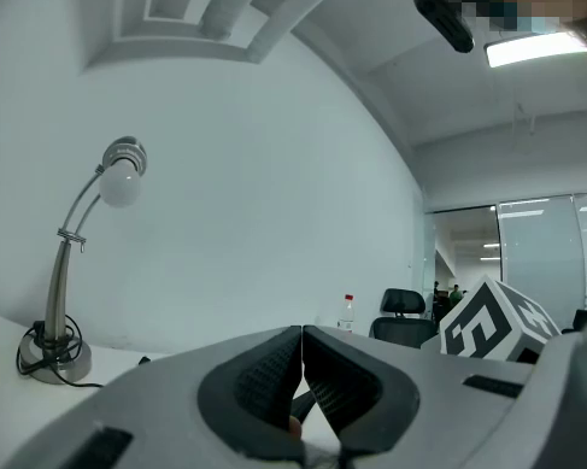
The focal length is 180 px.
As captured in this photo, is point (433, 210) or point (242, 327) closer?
point (242, 327)

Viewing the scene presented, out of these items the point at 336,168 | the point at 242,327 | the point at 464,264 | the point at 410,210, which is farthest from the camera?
the point at 464,264

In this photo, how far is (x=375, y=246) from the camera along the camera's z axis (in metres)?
1.087

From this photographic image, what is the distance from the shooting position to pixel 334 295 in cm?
81.1

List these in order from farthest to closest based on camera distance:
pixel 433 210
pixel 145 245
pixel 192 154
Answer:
1. pixel 433 210
2. pixel 192 154
3. pixel 145 245

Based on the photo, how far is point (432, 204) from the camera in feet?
7.101

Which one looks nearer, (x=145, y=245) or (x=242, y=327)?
(x=145, y=245)

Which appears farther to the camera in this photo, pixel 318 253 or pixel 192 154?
pixel 318 253

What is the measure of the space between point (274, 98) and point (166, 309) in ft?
2.803

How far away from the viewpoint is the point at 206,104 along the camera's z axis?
0.497 meters

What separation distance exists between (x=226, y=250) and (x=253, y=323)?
258mm

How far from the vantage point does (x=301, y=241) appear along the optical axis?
0.708 m

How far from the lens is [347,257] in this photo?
2.930 feet

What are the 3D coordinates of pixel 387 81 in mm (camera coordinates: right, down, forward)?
(1080, -1811, 1615)

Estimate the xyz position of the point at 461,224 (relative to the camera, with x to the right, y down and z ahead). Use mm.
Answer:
(4441, -279, 3774)

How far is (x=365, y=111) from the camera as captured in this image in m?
1.209

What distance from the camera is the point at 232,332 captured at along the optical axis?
50.7cm

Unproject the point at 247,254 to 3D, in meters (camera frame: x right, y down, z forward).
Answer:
(-0.145, 0.065, 0.566)

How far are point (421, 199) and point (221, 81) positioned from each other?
2367mm

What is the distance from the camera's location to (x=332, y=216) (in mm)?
836

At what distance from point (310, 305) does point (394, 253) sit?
0.936 metres

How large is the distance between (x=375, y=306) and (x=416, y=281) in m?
0.949

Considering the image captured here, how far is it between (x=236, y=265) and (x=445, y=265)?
588.8 cm
